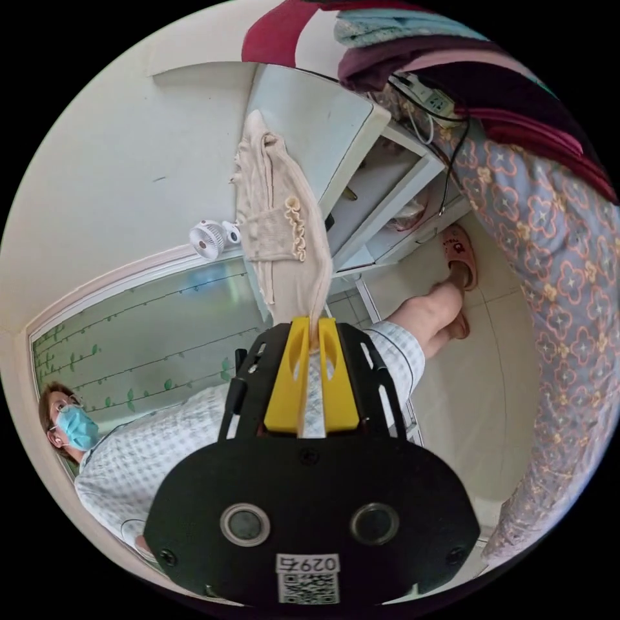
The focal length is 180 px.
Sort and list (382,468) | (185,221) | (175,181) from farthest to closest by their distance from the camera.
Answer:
1. (185,221)
2. (175,181)
3. (382,468)

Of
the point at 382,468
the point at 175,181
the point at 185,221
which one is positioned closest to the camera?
the point at 382,468

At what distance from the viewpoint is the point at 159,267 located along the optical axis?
0.756 meters

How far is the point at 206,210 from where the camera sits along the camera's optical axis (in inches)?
25.85

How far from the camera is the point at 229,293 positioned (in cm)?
88.6

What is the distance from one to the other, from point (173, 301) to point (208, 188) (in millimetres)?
578

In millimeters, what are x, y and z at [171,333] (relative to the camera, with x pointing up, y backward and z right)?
(-94, -751, -704)

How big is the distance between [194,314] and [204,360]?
0.775ft

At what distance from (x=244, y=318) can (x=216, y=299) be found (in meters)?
0.179

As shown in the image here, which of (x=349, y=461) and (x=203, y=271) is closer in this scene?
(x=349, y=461)

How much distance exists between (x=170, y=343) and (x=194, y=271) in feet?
1.316

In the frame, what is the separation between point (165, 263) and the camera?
0.763 meters

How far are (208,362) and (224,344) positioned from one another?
12.1 centimetres

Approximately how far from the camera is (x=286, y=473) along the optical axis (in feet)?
0.129

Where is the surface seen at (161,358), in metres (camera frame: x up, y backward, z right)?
(-0.215, -0.707, -0.746)

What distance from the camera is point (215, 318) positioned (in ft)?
2.750

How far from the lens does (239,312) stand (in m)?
0.882

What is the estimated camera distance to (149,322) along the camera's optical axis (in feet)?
2.356

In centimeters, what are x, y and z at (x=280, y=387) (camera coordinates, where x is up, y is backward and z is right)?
(-3.0, -7.2, -1.3)

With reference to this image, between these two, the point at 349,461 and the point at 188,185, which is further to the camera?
the point at 188,185

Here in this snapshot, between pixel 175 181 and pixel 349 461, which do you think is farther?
pixel 175 181

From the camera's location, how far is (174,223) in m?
0.622

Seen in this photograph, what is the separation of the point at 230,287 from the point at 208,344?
315 mm
